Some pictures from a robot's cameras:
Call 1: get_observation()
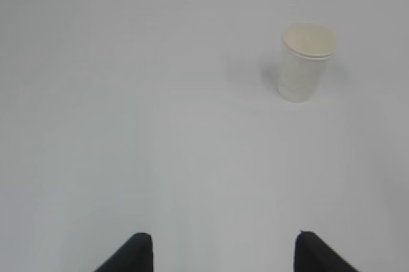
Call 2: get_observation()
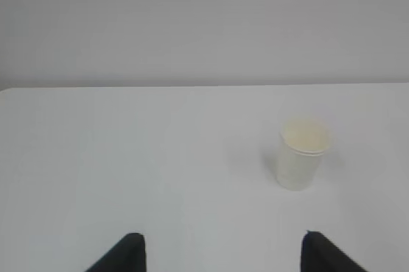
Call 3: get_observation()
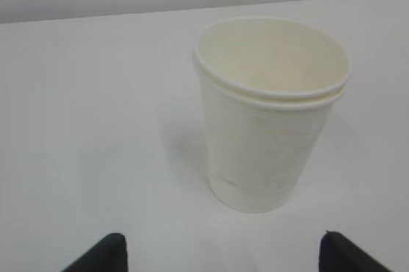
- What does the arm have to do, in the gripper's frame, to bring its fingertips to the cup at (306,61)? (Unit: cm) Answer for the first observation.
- The cup at (306,61) is 10.5 centimeters right, 3.0 centimeters up and 36.6 centimeters forward.
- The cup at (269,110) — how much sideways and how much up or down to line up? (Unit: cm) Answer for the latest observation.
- Translate 1.8 centimeters right and 4.1 centimeters up.
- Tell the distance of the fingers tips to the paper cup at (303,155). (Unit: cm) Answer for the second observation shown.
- I estimate 38.1 centimeters.
